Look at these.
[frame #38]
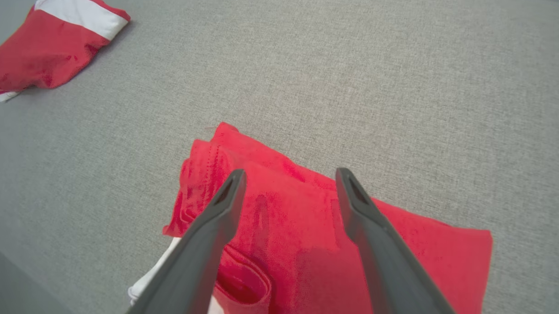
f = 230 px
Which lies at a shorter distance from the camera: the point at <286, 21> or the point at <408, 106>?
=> point at <408, 106>
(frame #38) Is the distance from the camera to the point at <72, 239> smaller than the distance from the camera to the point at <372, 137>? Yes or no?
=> no
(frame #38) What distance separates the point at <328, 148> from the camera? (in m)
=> 0.190
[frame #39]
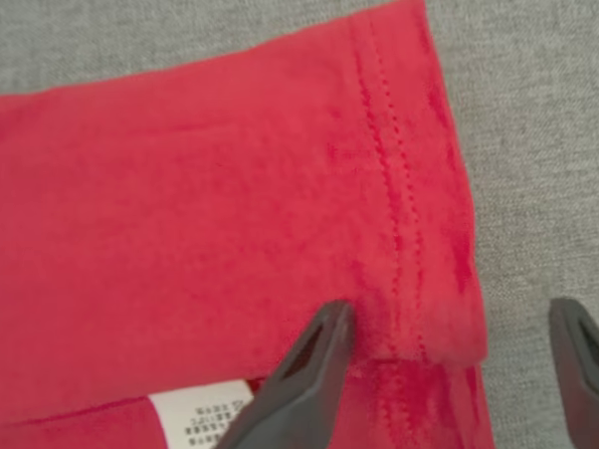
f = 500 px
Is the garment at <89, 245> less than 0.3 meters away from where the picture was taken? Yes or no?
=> yes
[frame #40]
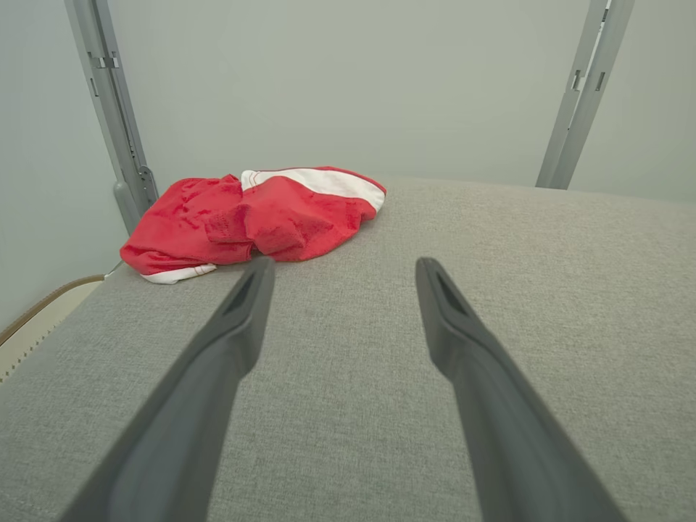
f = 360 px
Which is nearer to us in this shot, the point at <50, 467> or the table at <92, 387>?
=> point at <50, 467>
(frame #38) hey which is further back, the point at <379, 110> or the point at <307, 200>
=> point at <379, 110>
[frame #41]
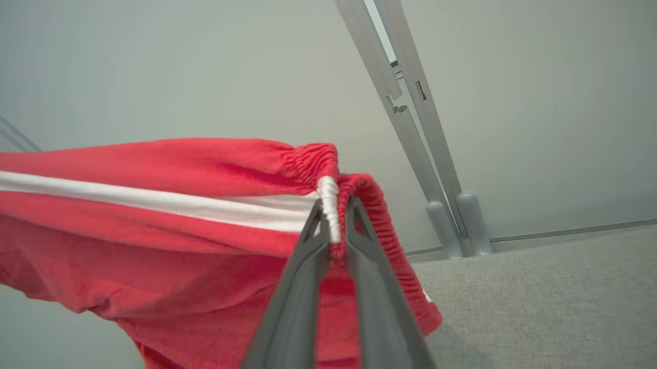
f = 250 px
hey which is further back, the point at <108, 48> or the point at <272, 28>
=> point at <108, 48>
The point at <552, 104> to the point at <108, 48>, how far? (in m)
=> 0.842
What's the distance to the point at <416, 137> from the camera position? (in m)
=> 0.490
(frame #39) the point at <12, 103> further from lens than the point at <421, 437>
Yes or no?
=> yes
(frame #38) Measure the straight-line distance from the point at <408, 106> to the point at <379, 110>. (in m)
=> 0.025
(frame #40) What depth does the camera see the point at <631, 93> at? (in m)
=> 0.693
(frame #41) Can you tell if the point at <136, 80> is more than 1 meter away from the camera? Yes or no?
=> no
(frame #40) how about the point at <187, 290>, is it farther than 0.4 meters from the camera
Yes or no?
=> no
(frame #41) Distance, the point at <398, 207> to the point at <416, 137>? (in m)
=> 0.188
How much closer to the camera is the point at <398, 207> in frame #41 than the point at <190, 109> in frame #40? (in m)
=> 0.193
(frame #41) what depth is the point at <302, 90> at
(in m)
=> 0.478
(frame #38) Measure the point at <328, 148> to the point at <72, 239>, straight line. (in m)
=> 0.265
